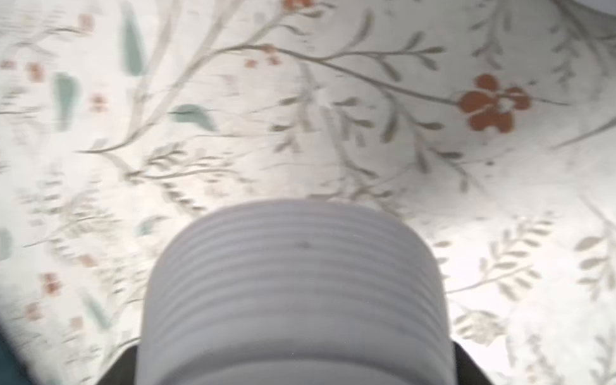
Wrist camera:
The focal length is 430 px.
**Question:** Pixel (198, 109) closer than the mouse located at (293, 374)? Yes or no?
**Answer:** No

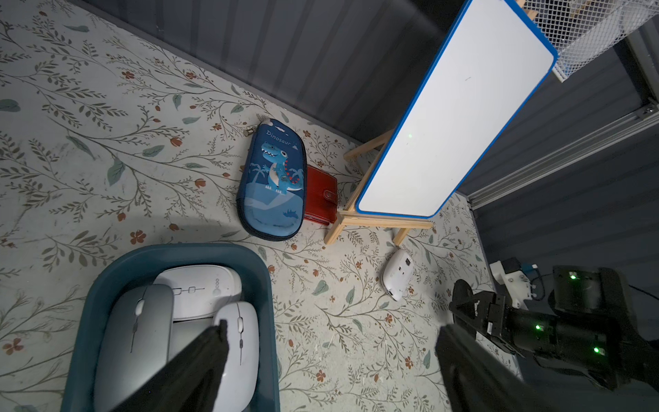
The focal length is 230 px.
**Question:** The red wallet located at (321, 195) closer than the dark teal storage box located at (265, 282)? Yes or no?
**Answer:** No

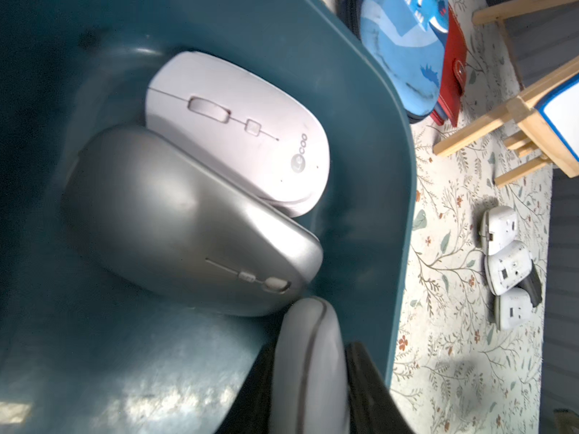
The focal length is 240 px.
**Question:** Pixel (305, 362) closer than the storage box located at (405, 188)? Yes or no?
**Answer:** Yes

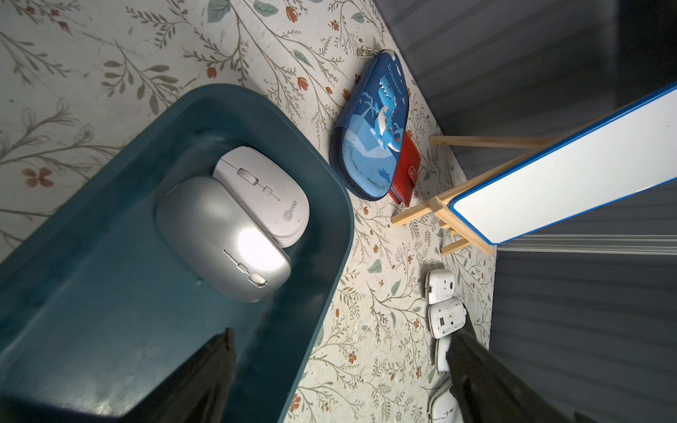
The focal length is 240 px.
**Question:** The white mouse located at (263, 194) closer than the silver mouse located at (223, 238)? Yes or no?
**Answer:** No

